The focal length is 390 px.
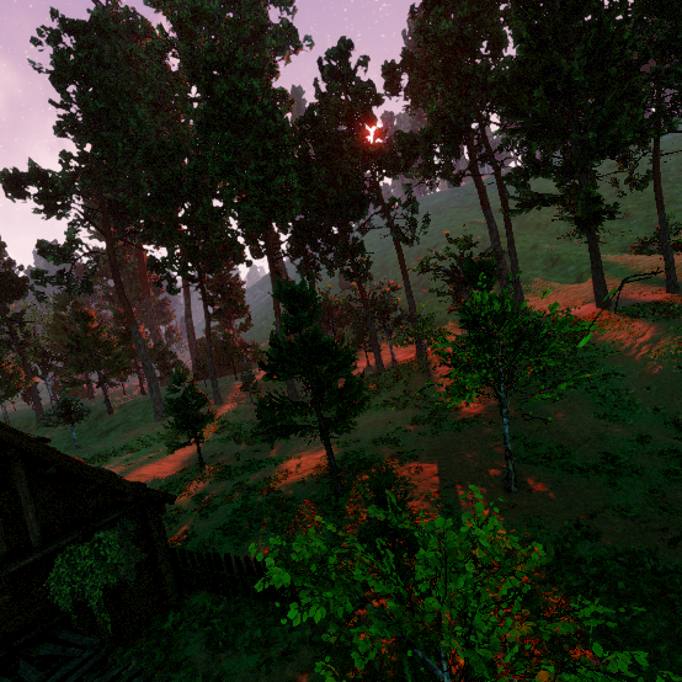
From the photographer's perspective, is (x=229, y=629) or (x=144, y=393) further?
(x=144, y=393)

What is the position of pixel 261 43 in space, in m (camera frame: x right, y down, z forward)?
(-9.74, -37.10, 50.83)

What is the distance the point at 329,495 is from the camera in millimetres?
16004

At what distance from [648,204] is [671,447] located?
50.4 m

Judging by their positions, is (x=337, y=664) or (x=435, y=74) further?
(x=435, y=74)

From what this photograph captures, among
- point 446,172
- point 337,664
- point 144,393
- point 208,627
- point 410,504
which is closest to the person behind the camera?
point 337,664

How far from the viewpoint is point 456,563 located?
416cm

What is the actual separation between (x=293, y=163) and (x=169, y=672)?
108 ft

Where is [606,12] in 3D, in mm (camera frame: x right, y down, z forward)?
(19548, -24033, 28614)

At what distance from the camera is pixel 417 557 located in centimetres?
634

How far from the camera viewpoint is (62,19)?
120ft

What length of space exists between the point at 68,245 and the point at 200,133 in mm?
15392

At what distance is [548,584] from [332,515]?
745cm

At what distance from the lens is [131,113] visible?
122 feet

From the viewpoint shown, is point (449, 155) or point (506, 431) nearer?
point (506, 431)

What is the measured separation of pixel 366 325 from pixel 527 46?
81.4 feet

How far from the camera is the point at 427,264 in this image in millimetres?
36090

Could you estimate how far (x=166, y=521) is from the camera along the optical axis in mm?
18141

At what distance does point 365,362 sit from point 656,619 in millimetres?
37773

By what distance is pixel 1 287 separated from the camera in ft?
140

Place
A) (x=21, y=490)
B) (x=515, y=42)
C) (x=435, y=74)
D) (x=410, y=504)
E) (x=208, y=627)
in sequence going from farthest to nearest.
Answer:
(x=435, y=74) → (x=515, y=42) → (x=410, y=504) → (x=208, y=627) → (x=21, y=490)

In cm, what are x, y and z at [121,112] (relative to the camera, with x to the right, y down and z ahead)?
(-1967, -2052, 3712)

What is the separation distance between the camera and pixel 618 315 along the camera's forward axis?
26.6m
